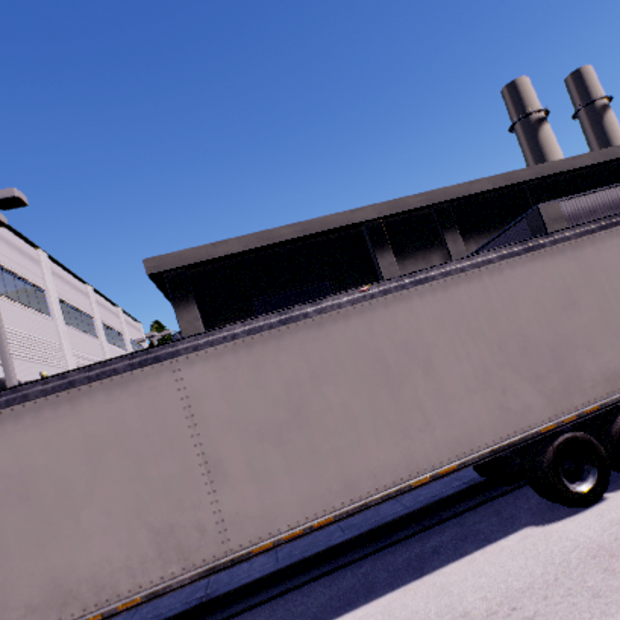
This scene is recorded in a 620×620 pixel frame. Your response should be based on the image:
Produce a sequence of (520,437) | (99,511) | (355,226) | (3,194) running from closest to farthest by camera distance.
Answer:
(99,511), (520,437), (3,194), (355,226)

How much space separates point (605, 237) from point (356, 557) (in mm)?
6689

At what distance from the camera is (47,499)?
19.6ft

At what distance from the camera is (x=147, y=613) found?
8.55m

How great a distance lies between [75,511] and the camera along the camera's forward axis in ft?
19.6

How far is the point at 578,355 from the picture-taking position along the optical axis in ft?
22.8

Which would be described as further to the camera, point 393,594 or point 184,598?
point 184,598

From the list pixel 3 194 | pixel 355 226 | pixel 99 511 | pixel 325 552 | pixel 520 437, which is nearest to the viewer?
pixel 99 511

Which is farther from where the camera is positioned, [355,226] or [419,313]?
[355,226]

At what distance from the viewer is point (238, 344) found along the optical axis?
6.52 m

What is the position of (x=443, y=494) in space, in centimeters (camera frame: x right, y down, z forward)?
(252, 345, 876)

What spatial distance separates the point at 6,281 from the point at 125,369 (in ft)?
70.5

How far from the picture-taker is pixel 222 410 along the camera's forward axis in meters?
6.34

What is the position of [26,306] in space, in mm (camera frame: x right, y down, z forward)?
(-13368, -120, 25353)

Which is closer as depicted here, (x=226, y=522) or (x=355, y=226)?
(x=226, y=522)

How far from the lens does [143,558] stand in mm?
5934

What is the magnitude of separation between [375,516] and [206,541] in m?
4.13

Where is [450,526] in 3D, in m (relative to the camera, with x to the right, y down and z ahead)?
(2.40, 3.65, 7.89)

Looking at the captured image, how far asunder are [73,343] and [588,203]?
28326 mm

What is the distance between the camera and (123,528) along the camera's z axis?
19.6 ft

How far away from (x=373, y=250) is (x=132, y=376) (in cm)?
1962

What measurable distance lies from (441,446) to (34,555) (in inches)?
196

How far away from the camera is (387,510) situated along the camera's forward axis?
9223mm
